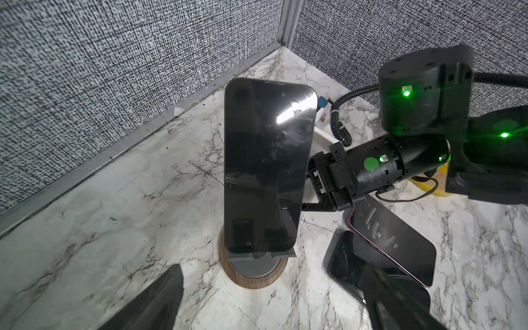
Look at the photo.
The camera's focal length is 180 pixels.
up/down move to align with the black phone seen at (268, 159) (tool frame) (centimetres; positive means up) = 2.9
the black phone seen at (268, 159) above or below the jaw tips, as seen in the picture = above
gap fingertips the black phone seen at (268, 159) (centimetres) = 7.3
